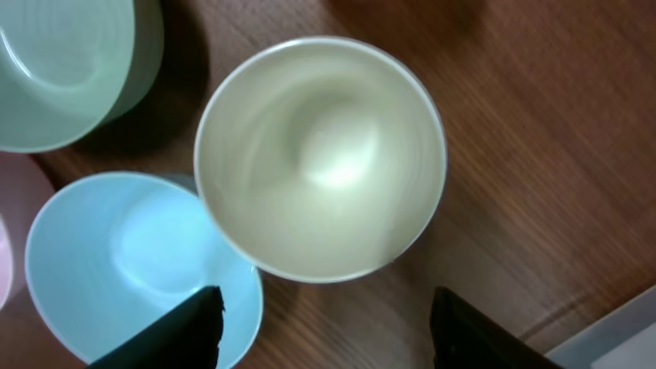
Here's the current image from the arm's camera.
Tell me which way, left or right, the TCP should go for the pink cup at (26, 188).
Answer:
Should be left.
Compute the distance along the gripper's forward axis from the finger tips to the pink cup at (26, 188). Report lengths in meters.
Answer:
Roughly 0.110 m ahead of the tips.
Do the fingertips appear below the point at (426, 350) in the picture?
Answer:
No.
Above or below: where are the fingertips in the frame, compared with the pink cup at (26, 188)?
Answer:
In the frame, the fingertips are below the pink cup at (26, 188).
